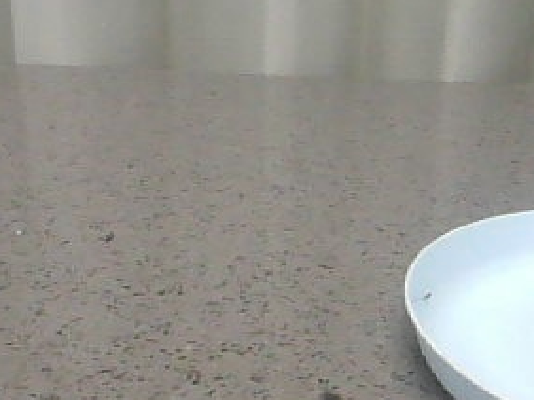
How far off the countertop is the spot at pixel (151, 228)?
Relative to the countertop, the height of the spot at pixel (151, 228) is 0.000 m.
